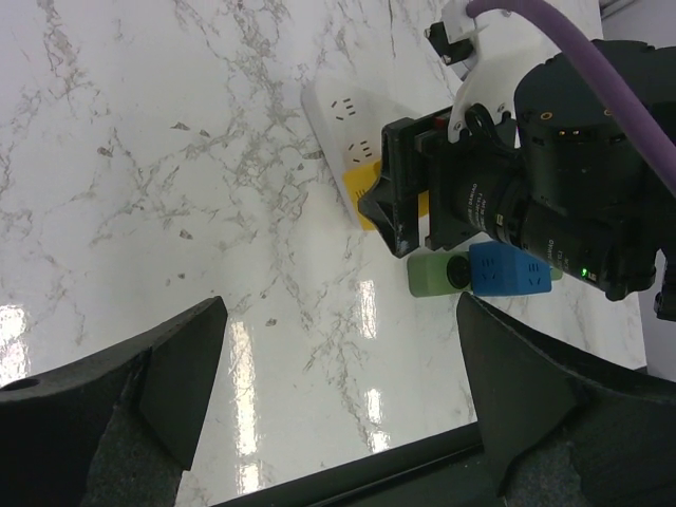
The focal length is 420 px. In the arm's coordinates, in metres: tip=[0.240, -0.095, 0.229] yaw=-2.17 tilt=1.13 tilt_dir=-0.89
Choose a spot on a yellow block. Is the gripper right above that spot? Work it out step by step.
Yellow block: pixel (357, 180)
Going straight down, the gripper lands at: (204, 317)
Offset right in the image ≈ 0.122 m
Offset up in the image ≈ 0.126 m
Image right, in the arm's axes = (cos(yaw), sin(yaw)) = (cos(-2.17), sin(-2.17)) = (-0.564, -0.826)
Image up, in the arm's axes = (-sin(yaw), cos(yaw)) = (0.826, -0.564)
Move = offset right × image right + offset up × image up = 0.122 × (-0.564, -0.826) + 0.126 × (0.826, -0.564) = (0.035, -0.172) m
Target = tip + move = (0.240, -0.095) + (0.035, -0.172) = (0.275, -0.267) m
Distance to move = √(0.035² + (-0.172)²) = 0.176 m
Lined up (within 0.02 m)? 0.176 ≥ 0.02, so no
